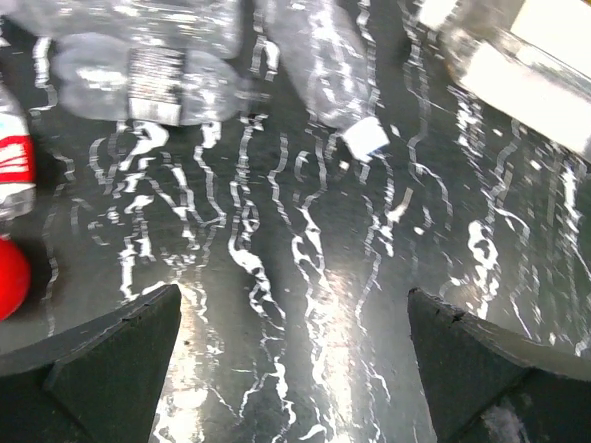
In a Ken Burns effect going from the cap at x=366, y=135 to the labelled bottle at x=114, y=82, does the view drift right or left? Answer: Left.
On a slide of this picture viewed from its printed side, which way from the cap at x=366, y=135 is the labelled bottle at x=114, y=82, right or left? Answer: Left.
